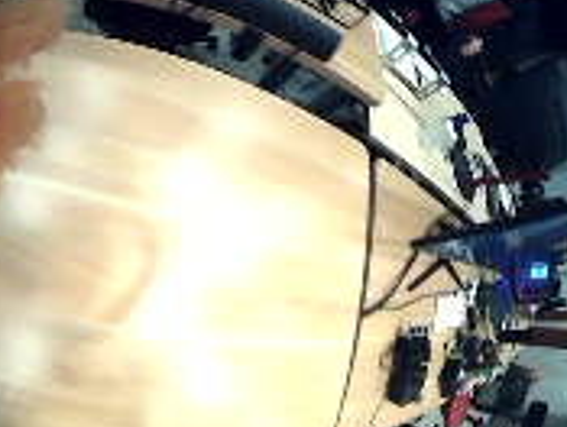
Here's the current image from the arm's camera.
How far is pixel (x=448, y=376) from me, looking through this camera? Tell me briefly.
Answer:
Roughly 26.3 in.
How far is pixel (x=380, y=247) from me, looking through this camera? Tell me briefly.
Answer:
Roughly 22.8 in.
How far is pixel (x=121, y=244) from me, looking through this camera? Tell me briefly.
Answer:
Roughly 10.5 in.
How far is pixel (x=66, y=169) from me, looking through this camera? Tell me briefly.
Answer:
Roughly 9.5 in.
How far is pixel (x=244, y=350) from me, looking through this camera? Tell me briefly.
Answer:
Roughly 12.8 in.
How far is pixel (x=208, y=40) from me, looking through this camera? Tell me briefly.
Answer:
Roughly 49.4 in.
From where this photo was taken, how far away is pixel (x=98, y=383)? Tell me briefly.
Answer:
I'd say 8.4 in.
